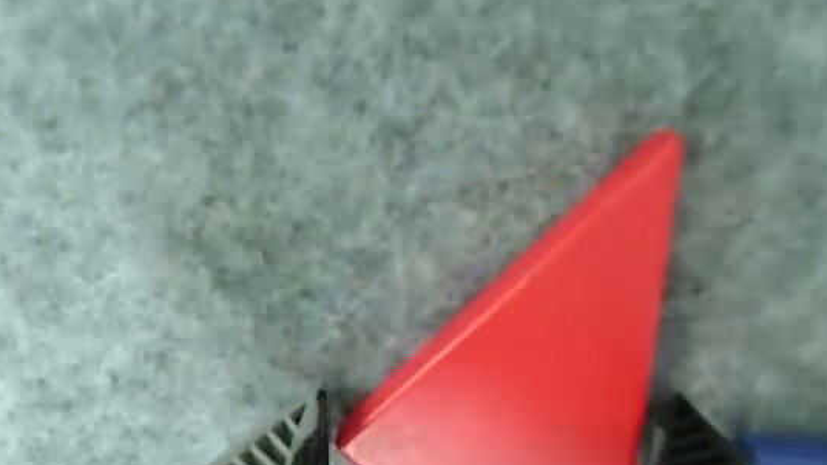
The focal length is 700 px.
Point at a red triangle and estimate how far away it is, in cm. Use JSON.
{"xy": [503, 430], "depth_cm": 11.0}
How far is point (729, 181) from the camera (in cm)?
10.3
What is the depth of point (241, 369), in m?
0.12
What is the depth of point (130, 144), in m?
0.10
